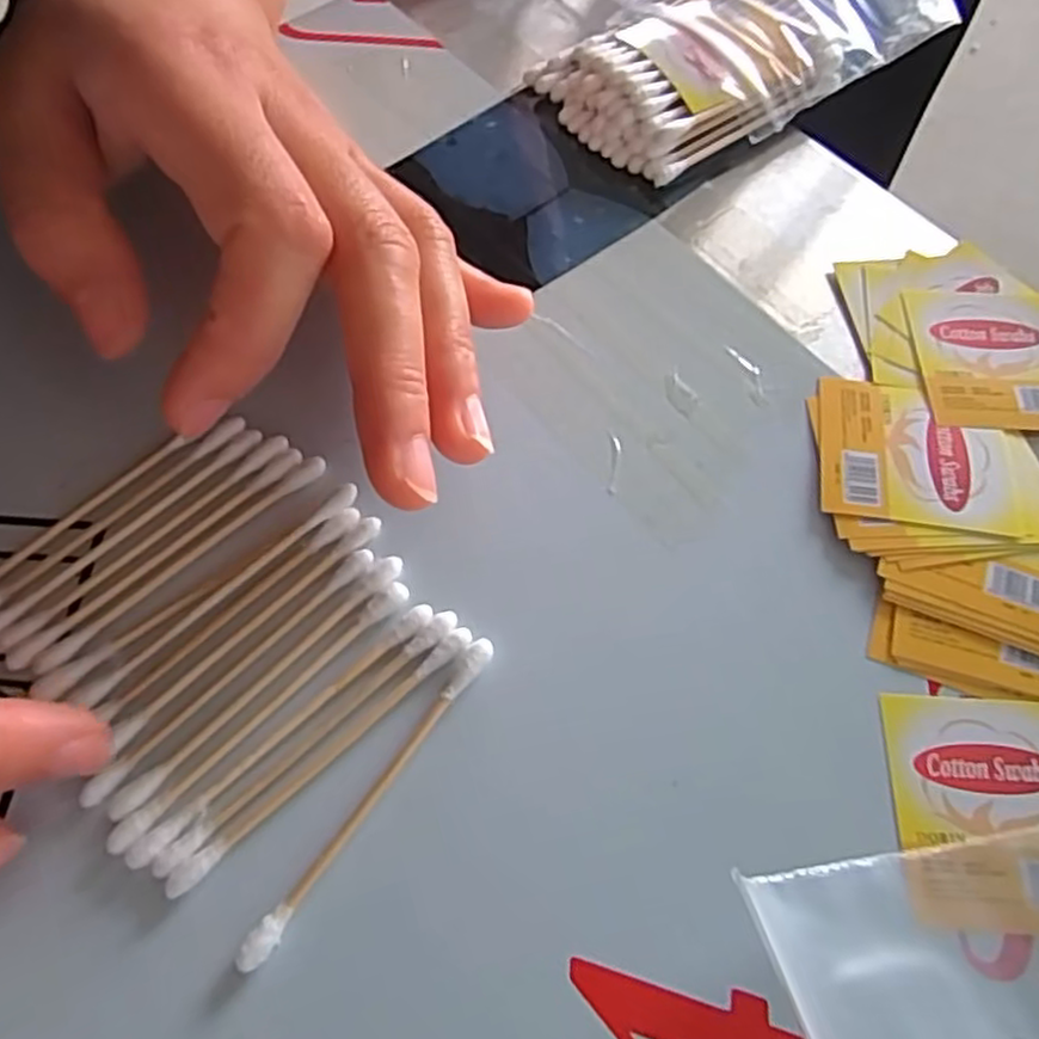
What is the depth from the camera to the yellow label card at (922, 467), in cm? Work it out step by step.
Edge pixels: (813, 435), (1035, 465)
Physical size across the view: about 5.3 cm
Size in pixels = sqrt((1035 - 813)^2 + (465 - 435)^2) = 224 px
Focal length: about 820 px
Distance = focal length * physical size / size in pixels = 820 * 5.3 / 224 = 19.4 cm
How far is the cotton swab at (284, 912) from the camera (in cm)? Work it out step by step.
Edge pixels: (487, 640), (240, 971)
Physical size across the view: about 7.8 cm
Size in pixels = sqrt((487 - 240)^2 + (971 - 640)^2) = 413 px
Distance = focal length * physical size / size in pixels = 820 * 7.8 / 413 = 15.5 cm
